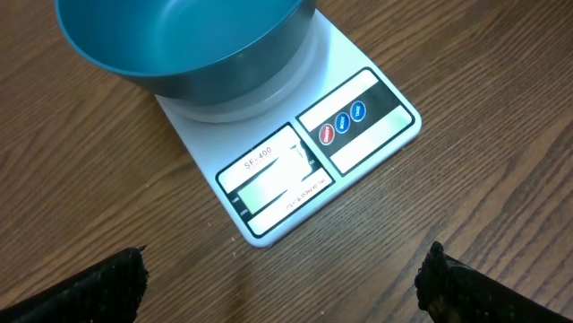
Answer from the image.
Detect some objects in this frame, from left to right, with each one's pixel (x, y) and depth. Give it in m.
1. blue bowl: [196, 51], 0.227 m
2. white digital kitchen scale: [274, 154], 0.210 m

